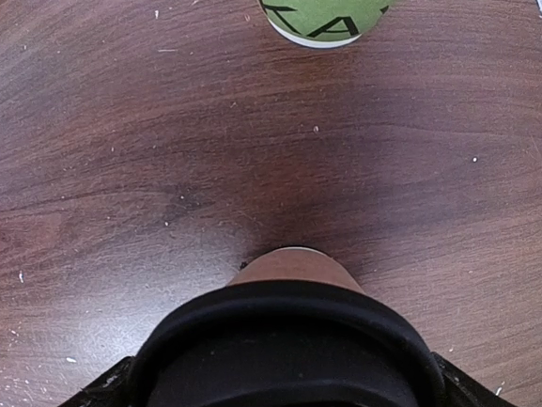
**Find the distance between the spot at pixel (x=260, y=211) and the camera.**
It's about 159 millimetres away.

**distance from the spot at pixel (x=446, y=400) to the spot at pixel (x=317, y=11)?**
It comes to 132 millimetres.

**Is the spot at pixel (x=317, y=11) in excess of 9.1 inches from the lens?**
No.

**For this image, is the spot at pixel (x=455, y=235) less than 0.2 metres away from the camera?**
Yes.

